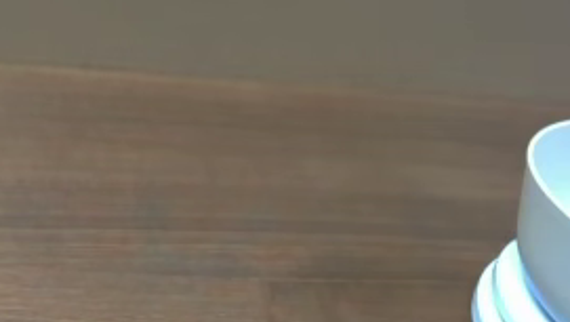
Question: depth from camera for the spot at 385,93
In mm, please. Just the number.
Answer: 652

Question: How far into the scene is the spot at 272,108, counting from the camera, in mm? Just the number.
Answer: 585

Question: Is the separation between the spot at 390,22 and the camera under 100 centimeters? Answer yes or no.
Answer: Yes

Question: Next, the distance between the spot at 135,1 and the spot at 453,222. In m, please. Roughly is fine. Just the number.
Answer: 0.31

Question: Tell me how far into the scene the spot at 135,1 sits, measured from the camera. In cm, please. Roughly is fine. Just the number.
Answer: 57

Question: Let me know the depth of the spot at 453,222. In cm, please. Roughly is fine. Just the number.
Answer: 48

